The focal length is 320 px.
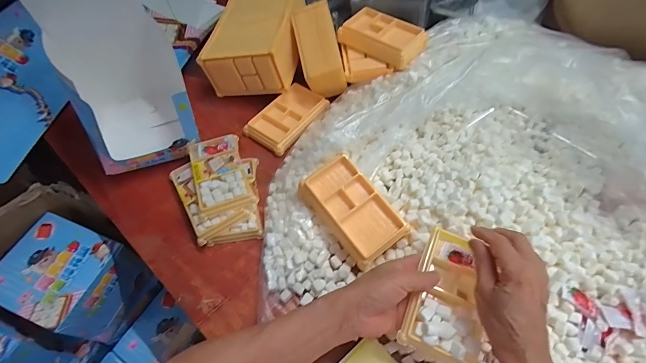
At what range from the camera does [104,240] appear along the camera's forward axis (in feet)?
1.744

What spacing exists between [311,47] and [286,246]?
335mm

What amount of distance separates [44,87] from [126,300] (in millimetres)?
410

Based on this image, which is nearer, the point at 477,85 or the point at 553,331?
the point at 553,331

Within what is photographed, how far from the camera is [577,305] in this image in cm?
37.8

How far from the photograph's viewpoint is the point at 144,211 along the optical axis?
1.531 ft

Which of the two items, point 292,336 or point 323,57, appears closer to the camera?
point 292,336

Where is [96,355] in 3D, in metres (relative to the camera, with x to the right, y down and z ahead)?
(-0.403, 0.310, 0.575)

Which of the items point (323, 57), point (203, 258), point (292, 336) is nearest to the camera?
point (292, 336)

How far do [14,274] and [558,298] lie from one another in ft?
2.516

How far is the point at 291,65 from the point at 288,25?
67mm

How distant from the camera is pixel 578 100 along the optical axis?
1.819ft

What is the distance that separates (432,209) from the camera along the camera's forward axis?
43.3cm

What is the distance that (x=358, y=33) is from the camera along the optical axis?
1.920ft

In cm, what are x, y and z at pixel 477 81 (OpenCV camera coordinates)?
(26.3, -17.0, 55.1)

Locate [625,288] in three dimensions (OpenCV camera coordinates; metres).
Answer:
(0.370, 0.131, 0.396)

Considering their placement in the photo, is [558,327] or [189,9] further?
[189,9]

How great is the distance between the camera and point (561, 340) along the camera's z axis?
0.375m

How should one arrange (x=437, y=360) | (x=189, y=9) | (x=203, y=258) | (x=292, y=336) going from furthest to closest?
(x=189, y=9)
(x=203, y=258)
(x=437, y=360)
(x=292, y=336)

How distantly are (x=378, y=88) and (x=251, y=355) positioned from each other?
433 mm

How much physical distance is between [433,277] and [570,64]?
0.418 m

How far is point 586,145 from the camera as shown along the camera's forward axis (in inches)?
21.24

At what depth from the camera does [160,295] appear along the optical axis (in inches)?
24.49
